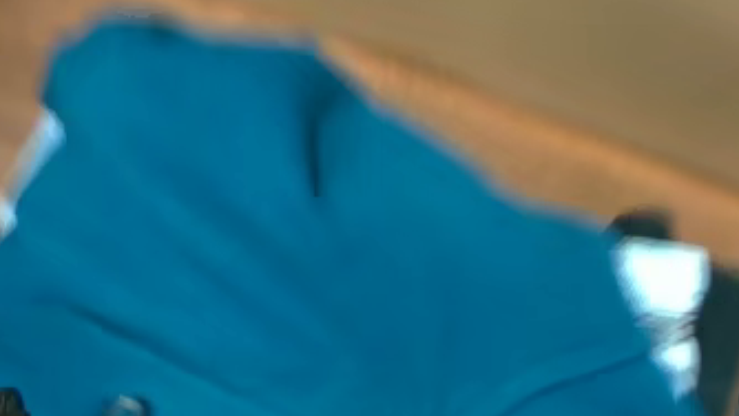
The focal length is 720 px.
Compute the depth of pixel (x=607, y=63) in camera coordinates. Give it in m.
Looks like 0.327 m.
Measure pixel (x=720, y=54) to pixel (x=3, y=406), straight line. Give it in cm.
I'd say 29.6 cm.
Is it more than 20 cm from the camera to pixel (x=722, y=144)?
yes
